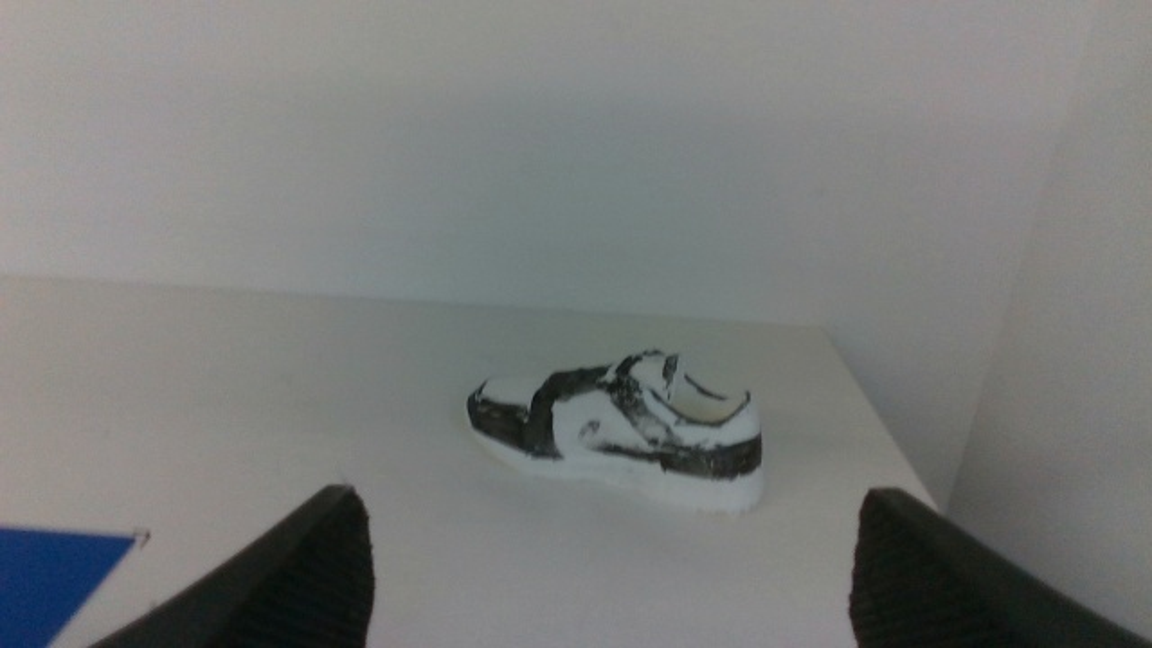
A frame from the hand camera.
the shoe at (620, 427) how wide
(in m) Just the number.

0.075

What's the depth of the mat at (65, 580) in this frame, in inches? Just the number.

13.9

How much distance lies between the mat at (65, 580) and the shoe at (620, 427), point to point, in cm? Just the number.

26.1

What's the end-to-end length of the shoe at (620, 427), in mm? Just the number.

164

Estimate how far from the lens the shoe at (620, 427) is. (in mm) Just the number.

422

